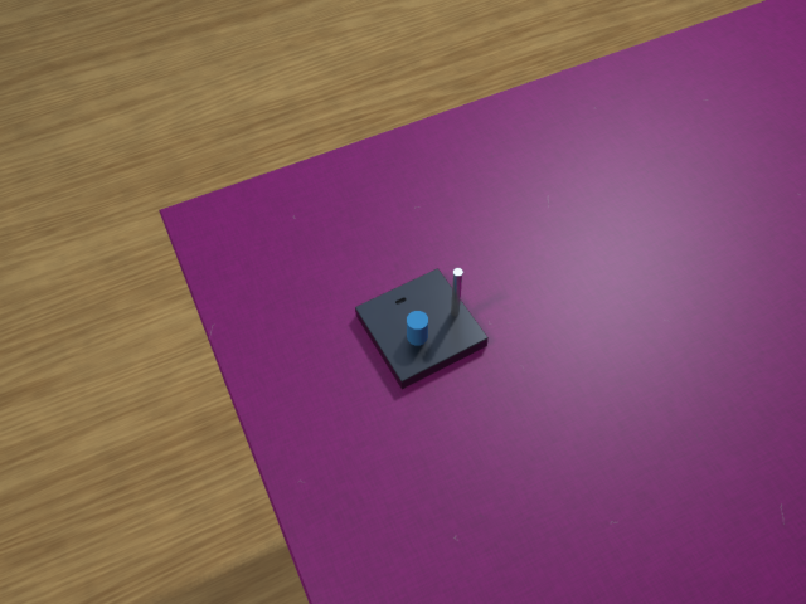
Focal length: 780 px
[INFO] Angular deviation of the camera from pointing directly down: 33°
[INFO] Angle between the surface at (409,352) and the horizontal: 0°
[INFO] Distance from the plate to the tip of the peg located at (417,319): 1.1 inches
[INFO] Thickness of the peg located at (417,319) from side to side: 0.7 inches
